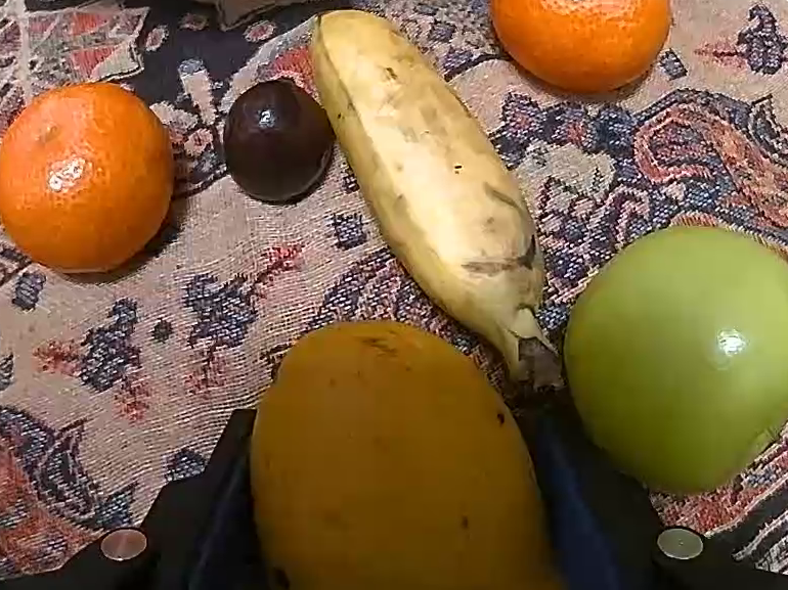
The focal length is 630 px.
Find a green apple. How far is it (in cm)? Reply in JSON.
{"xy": [695, 356], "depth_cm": 9.1}
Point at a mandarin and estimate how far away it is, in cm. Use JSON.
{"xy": [84, 177], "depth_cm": 12.2}
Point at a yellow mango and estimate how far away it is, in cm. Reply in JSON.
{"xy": [406, 519], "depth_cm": 8.5}
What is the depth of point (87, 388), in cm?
13.2
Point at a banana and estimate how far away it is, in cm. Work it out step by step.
Position in the image: (432, 177)
Edges: (383, 237), (501, 159)
Apparent size = √((501 − 383)² + (237 − 159)²) = 141 px
Real size ≈ 2.9 cm
Distance from the camera = focal length × real size / apparent size = 630 × 2.9 / 141 = 13.0 cm
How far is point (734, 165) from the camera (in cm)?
14.7
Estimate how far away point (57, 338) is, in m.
0.137
